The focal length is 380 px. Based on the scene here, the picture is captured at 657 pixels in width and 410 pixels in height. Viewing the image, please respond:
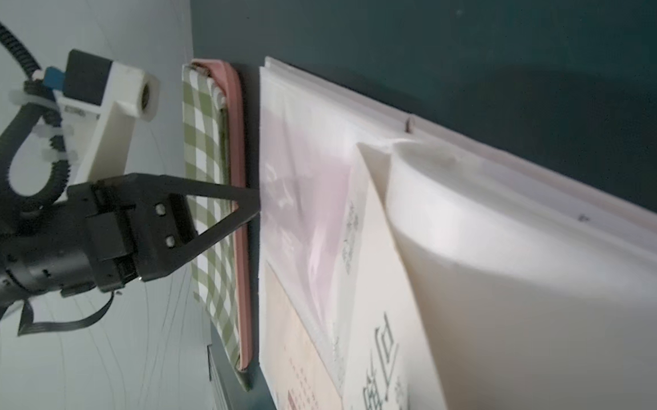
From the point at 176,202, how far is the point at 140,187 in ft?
0.075

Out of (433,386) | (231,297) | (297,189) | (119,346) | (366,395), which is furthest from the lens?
(119,346)

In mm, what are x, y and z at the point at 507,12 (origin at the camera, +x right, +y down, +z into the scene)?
(49, -49, 102)

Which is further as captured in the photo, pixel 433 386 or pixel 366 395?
pixel 366 395

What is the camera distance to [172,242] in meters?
0.268

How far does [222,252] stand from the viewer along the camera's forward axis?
445 mm

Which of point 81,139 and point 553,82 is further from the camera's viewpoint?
point 81,139

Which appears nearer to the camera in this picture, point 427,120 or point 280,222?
point 427,120

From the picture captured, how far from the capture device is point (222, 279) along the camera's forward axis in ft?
1.496

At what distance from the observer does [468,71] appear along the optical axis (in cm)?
11.4

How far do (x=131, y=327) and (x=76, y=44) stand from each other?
0.432 metres

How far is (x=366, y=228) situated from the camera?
0.139 meters

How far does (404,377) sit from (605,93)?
0.265ft

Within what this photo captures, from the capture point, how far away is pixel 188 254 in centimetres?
27.1

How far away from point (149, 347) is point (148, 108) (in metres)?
0.580

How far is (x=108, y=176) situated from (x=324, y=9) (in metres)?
0.185

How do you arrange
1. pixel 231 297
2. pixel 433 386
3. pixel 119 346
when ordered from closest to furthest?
pixel 433 386, pixel 231 297, pixel 119 346

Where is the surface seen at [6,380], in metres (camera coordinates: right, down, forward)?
(-0.509, 0.269, 0.696)

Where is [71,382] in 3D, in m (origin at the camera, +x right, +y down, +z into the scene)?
(-0.440, 0.295, 0.736)

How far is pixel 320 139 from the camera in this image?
0.189 m

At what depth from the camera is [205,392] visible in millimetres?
844

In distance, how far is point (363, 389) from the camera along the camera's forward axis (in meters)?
0.126

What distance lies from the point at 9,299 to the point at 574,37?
1.138 ft
